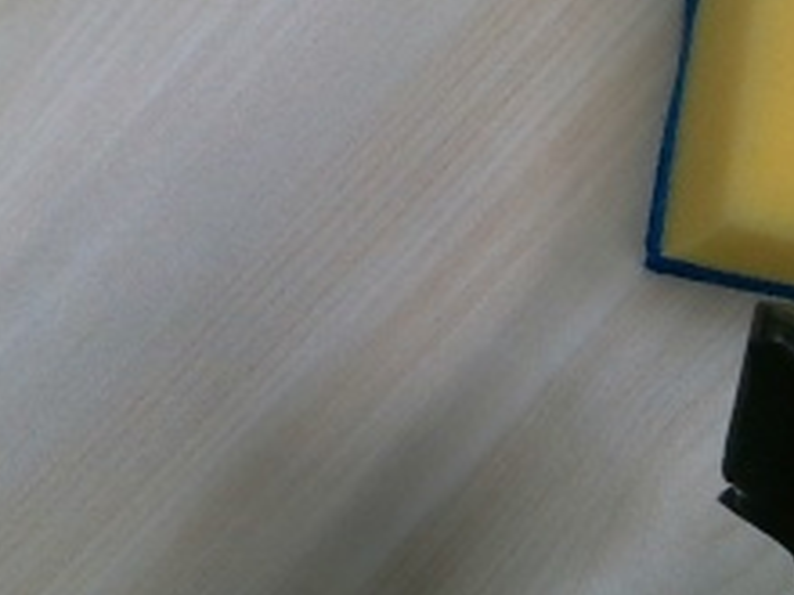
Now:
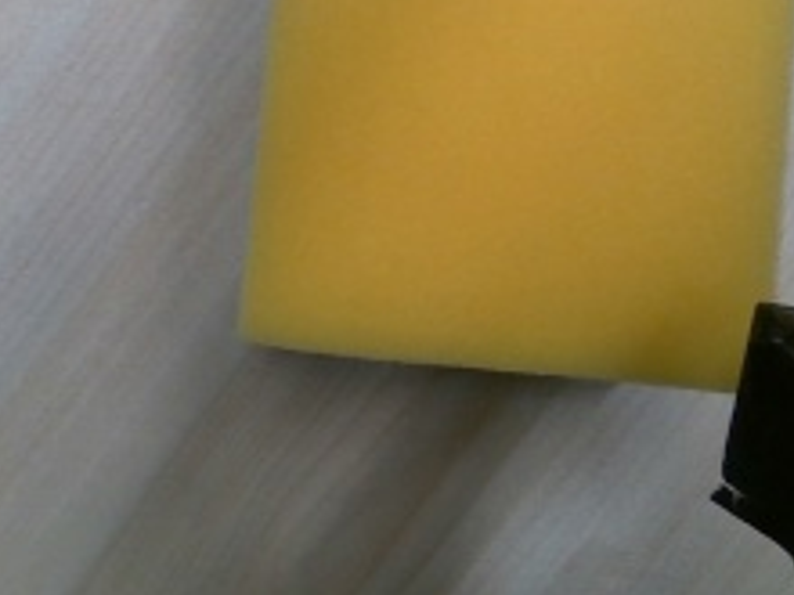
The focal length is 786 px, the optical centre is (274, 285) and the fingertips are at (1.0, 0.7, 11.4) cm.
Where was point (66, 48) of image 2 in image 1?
[478, 8]
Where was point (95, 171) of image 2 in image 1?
[497, 112]
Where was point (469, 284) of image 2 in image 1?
out of view
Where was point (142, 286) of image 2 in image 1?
[536, 215]
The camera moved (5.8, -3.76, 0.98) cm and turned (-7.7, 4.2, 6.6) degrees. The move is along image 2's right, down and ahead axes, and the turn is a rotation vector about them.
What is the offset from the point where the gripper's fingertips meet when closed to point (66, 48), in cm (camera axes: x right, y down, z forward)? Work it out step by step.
Same point in image 1: (478, 8)
Lens distortion: small
Without the rotation = (478, 8) rotated by (7.7, -4.2, -6.6) degrees = (387, -132)
Parallax in x = 387 - 66 = 321 px
Pixels from centre = 387 - 274 = 113 px
Depth = (focal length × move right - pixels from centre × move ahead) / parallax = (786 × 5.8 - 113 × 0.98) / 321 = (4558.8 - 110.74) / 321 = 4448.06 / 321 = 13.9 cm
Right of the camera = (x - centre x) × depth / focal length = (66 - 274) × 13.9 / 786 = -3.7 cm
Down from the camera = (y - centre y) × depth / focal length = (48 - 285) × 13.9 / 786 = -4.2 cm
From the fingertips = (right, down, depth) - fingertips = (-3.7, -4.2, 13.9) - (1.0, 0.7, 11.4) = (-4.7, -4.9, 2.5) cm
Is that point where the fingertips would close? no
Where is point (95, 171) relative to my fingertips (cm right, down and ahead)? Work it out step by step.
Same point in image 1: (497, 112)
Lens distortion: small
Without the rotation = (497, 112) rotated by (7.7, -4.2, -6.6) degrees = (416, -21)
Parallax in x = 416 - 95 = 321 px
Pixels from centre = 416 - 274 = 142 px
Depth = (focal length × move right - pixels from centre × move ahead) / parallax = (786 × 5.8 - 142 × 0.98) / 321 = (4558.8 - 139.16) / 321 = 4419.64 / 321 = 13.8 cm
Right of the camera = (x - centre x) × depth / focal length = (95 - 274) × 13.8 / 786 = -3.1 cm
Down from the camera = (y - centre y) × depth / focal length = (171 - 285) × 13.8 / 786 = -2.0 cm
From the fingertips = (right, down, depth) - fingertips = (-3.1, -2.0, 13.8) - (1.0, 0.7, 11.4) = (-4.1, -2.7, 2.4) cm
Is that point where the fingertips would close? no
